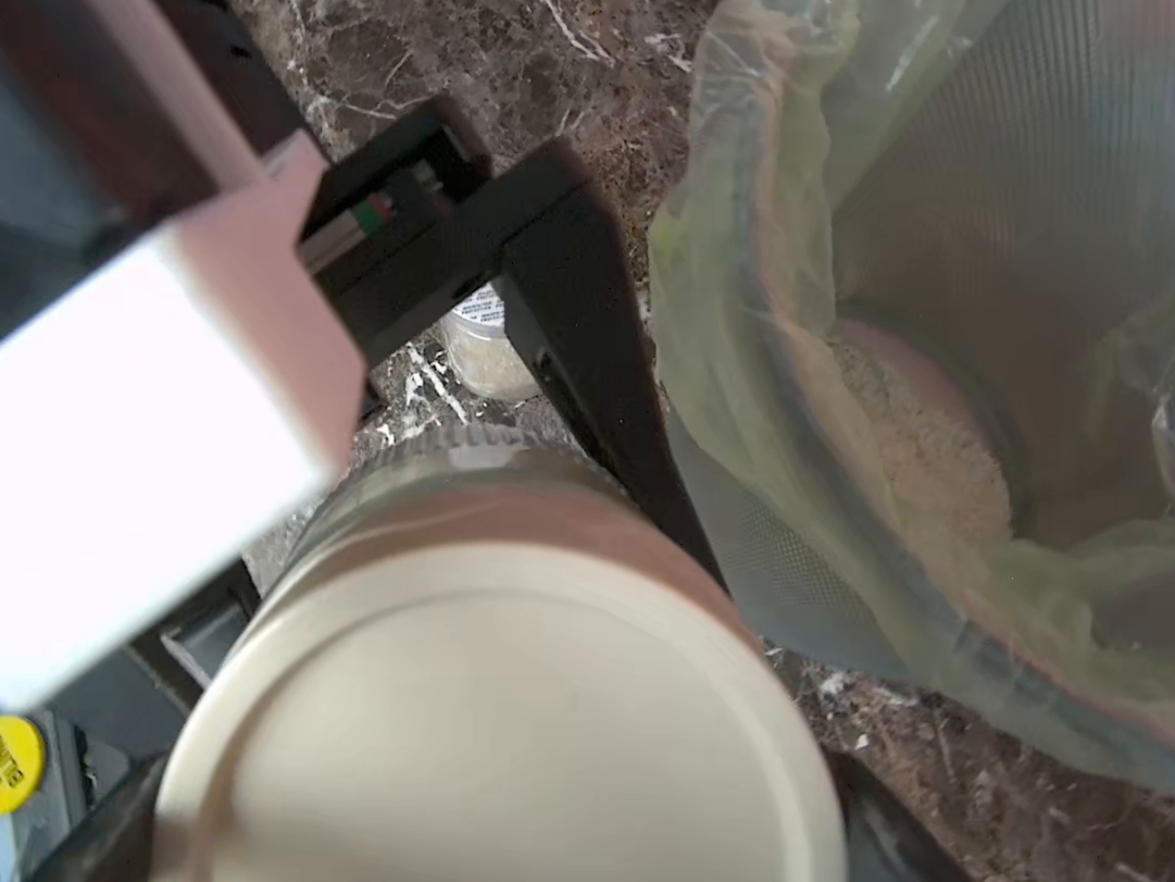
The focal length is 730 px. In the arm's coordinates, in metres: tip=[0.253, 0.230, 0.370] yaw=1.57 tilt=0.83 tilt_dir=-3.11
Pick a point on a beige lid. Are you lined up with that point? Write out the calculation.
Beige lid: at (490, 787)
Spot straight below the gripper: (490, 788)
Error right in the picture: about 0.000 m
Error up in the picture: about 0.002 m
Picture right, in the arm's axes = (cos(yaw), sin(yaw)) = (cos(1.57), sin(1.57)) = (0.001, 1.000)
Picture up, in the arm's axes = (-sin(yaw), cos(yaw)) = (-1.000, 0.001)
Move = error right * picture right + error up * picture up = 0.000 * (0.001, 1.000) + 0.002 * (-1.000, 0.001) = (-0.002, 0.000) m
New position = tip + move = (0.253, 0.230) + (-0.002, 0.000) = (0.251, 0.230) m
Distance to move = sqrt((-0.002)^2 + 0.000^2) = 0.002 m
Lined up (within 0.02 m)? 0.002 < 0.02, so yes
